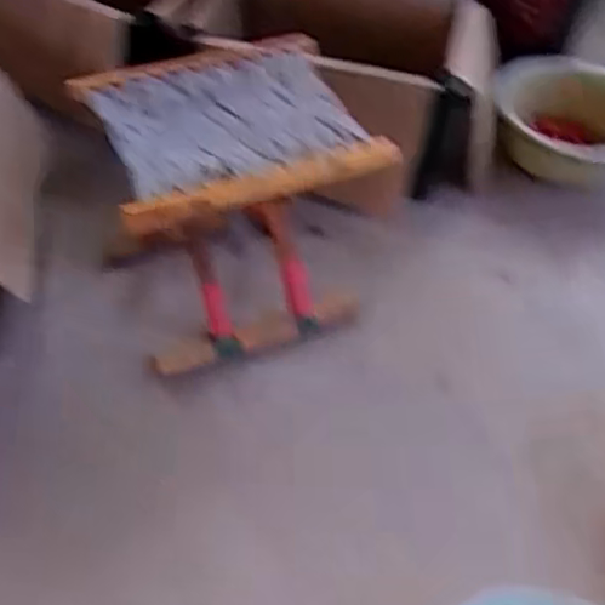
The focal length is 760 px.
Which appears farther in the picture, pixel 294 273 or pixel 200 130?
pixel 294 273

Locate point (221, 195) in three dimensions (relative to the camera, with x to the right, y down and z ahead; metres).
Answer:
(-0.085, -0.112, 0.789)

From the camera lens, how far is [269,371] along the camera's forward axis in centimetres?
95.9

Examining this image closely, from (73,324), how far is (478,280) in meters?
0.605

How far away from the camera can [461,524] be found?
88.9cm

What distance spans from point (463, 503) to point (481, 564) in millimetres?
72

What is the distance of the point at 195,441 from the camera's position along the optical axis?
3.089 ft

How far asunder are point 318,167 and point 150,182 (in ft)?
0.591

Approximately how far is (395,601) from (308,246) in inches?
20.96

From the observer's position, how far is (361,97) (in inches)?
43.33

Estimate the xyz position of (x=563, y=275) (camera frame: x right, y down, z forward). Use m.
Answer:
(0.399, -0.041, 1.176)

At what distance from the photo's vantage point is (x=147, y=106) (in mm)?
859

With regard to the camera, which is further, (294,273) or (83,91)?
(294,273)

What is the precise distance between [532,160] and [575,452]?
21.06 inches

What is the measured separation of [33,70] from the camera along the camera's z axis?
1.261m

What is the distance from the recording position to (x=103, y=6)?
3.694 ft

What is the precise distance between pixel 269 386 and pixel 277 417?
0.133ft

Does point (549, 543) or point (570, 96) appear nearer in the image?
point (549, 543)

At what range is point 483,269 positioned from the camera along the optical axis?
1.172 meters

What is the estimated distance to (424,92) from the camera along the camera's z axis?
1085 mm

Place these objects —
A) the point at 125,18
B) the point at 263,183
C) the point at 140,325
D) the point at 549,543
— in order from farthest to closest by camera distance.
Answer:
the point at 125,18, the point at 140,325, the point at 549,543, the point at 263,183

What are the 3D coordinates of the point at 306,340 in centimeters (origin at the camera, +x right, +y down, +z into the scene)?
(0.4, 5.0, 100.4)

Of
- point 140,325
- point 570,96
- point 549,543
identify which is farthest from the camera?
point 570,96
